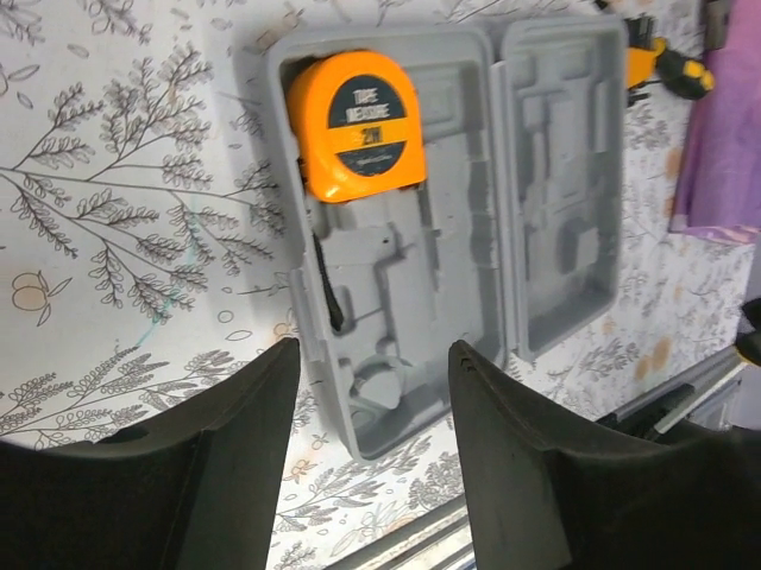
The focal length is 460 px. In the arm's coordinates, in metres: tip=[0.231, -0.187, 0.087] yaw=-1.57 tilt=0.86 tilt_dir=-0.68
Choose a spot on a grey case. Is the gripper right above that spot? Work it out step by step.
Grey case: pixel (495, 255)
Going straight down, the gripper lands at: (270, 296)
Gap right in the image ~ 0.128 m
Gap up in the image ~ 0.009 m
Image right, in the arm's axes = (cos(yaw), sin(yaw)) = (cos(-1.57), sin(-1.57)) = (0.001, -1.000)
Image up, in the arm's axes = (-sin(yaw), cos(yaw)) = (1.000, 0.001)
Move = gap right * image right + gap up * image up = 0.128 * (0.001, -1.000) + 0.009 * (1.000, 0.001) = (0.009, -0.128) m
Target = tip + move = (0.231, -0.187) + (0.009, -0.128) = (0.240, -0.315) m
Length of the move = sqrt(0.009**2 + (-0.128)**2) = 0.128 m
Lined up (within 0.02 m)? 0.128 >= 0.02, so no
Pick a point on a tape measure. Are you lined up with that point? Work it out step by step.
Tape measure: pixel (352, 103)
Going straight down, the gripper lands at: (270, 296)
Gap right in the image ~ 0.027 m
Gap up in the image ~ 0.082 m
Image right, in the arm's axes = (cos(yaw), sin(yaw)) = (cos(-1.57), sin(-1.57)) = (0.001, -1.000)
Image up, in the arm's axes = (-sin(yaw), cos(yaw)) = (1.000, 0.001)
Move = gap right * image right + gap up * image up = 0.027 * (0.001, -1.000) + 0.082 * (1.000, 0.001) = (0.082, -0.027) m
Target = tip + move = (0.231, -0.187) + (0.082, -0.027) = (0.313, -0.214) m
Length of the move = sqrt(0.082**2 + (-0.027)**2) = 0.086 m
Lined up (within 0.02 m)? 0.086 >= 0.02, so no
